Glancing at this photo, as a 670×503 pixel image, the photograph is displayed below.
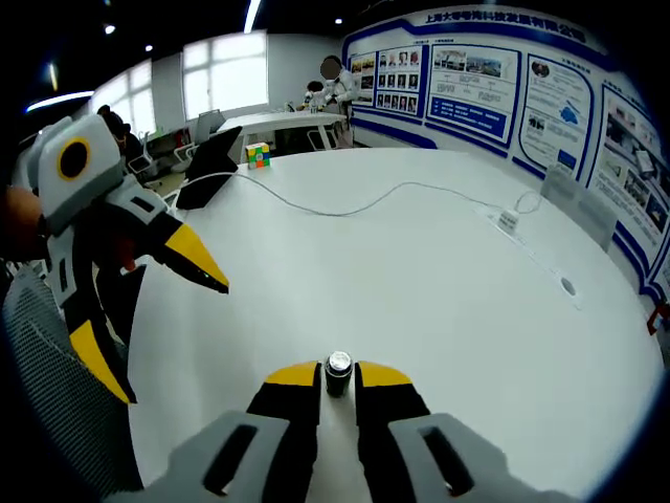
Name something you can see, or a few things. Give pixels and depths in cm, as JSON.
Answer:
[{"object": "upright spring", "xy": [338, 365], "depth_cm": 10.4}]

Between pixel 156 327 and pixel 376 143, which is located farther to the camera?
pixel 376 143

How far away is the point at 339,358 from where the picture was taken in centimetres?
10.6

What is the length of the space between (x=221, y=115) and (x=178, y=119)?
115.2cm

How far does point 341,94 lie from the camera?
1.85 m

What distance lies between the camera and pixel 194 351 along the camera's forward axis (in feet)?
0.51

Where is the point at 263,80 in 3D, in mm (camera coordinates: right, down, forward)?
(-1394, -3286, 2893)

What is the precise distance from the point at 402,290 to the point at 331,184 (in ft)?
0.90

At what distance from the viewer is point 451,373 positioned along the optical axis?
14.9 centimetres

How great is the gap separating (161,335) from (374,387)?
0.687 feet

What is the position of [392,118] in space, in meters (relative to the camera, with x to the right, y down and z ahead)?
(0.788, -2.081, 2.746)

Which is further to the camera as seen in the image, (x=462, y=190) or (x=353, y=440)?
(x=462, y=190)

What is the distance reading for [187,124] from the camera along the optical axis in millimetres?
2829

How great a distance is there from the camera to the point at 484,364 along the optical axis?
0.15 m

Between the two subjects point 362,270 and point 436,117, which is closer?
point 362,270

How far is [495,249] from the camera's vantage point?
27.9 cm

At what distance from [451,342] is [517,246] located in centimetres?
25.6

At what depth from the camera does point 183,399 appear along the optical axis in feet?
0.39
